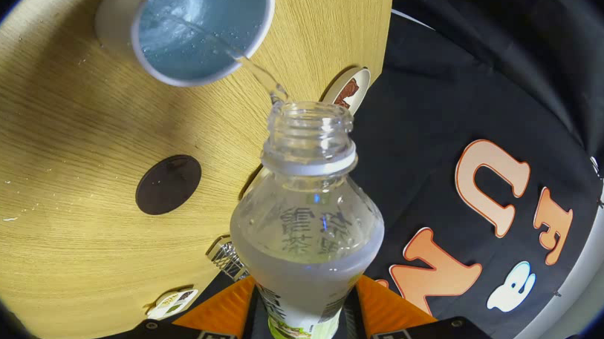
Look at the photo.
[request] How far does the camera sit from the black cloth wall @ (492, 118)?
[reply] The scene depth at the black cloth wall @ (492, 118) is 681 mm.
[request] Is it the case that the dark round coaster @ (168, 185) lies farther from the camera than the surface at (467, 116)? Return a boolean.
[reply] False
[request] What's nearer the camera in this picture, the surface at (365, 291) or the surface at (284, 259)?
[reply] Of the surface at (365, 291) and the surface at (284, 259), the camera is closer to the surface at (284, 259).
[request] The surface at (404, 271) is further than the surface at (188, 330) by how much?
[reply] From the camera, the surface at (404, 271) is more distant than the surface at (188, 330) by 527 mm.
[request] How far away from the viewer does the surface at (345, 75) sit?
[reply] The surface at (345, 75) sits 453 mm from the camera.
